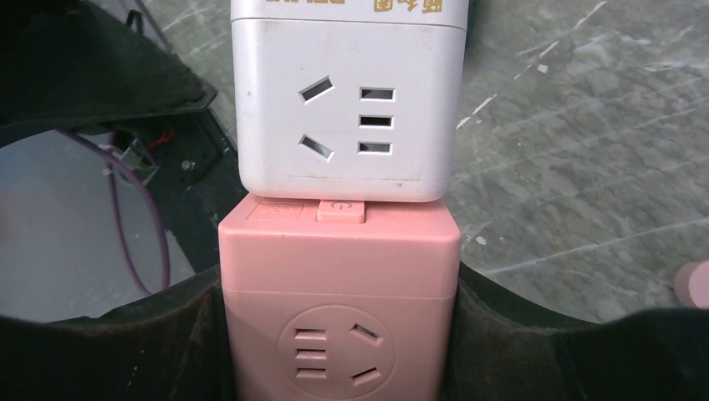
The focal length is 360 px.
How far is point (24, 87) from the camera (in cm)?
14.8
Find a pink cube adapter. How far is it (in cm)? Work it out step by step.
Pixel: (340, 267)
Edge pixels: (224, 297), (453, 297)
Size in pixels = 453 - 224 = 229 px
True size ≈ 5.6 cm
Distance from the camera = focal length · true size / size in pixels = 360 · 5.6 / 229 = 8.8 cm
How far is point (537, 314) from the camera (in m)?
0.072
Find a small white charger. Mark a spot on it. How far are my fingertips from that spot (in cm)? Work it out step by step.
Where the fingertips would meet: at (347, 244), depth ≈ 14.9 cm
Small white charger: at (348, 64), depth ≈ 8.4 cm
Ahead = object depth - fingertip depth = 8.4 - 14.9 = -6.5 cm
Right of the fingertips ≈ 0.3 cm
Down from the fingertips ≈ -5.0 cm
Distance = √(ahead² + right² + down²) = √((-6.5)² + 0.3² + (-5.0)²) = 8.2 cm
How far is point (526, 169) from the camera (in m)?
0.283
